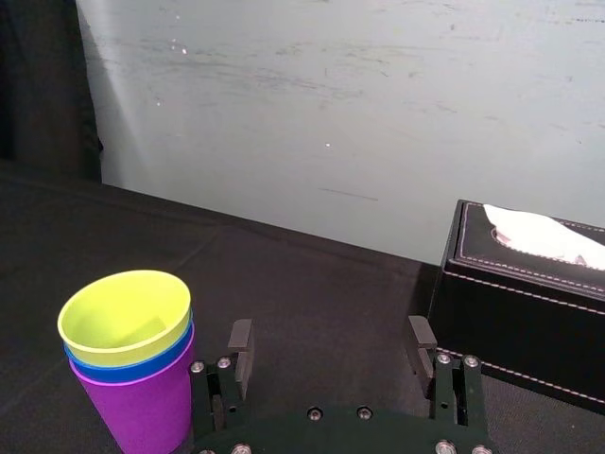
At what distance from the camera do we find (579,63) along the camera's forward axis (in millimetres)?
500

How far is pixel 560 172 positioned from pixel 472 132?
0.471ft

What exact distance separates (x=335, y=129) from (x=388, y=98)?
0.109 m

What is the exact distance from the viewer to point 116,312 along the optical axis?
0.704 feet

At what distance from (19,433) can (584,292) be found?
14.85 inches

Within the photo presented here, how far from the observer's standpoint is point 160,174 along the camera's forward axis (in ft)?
2.996

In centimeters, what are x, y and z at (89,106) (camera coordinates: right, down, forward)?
(-44.3, -25.9, 75.4)

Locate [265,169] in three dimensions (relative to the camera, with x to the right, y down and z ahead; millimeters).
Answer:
(-86, -133, 782)

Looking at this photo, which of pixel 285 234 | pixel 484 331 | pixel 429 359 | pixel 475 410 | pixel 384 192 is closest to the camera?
pixel 475 410

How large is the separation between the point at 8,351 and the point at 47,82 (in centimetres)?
64.6

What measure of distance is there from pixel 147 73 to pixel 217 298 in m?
0.648

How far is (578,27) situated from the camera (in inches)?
19.09

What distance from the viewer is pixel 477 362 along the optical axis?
0.494 ft

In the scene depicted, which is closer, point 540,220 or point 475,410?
point 475,410

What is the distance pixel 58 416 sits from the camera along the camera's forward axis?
248 millimetres

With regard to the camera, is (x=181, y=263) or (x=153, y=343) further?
(x=181, y=263)

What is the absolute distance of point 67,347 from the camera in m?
0.177

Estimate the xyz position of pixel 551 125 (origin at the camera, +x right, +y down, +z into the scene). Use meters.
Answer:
(0.362, -0.159, 0.544)

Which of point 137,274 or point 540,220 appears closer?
point 137,274

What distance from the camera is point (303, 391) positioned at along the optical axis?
27.7cm

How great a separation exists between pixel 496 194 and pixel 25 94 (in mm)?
908

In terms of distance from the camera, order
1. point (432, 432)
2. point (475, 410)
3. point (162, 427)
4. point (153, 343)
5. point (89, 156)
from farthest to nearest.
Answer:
1. point (89, 156)
2. point (162, 427)
3. point (153, 343)
4. point (475, 410)
5. point (432, 432)

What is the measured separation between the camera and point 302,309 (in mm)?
357
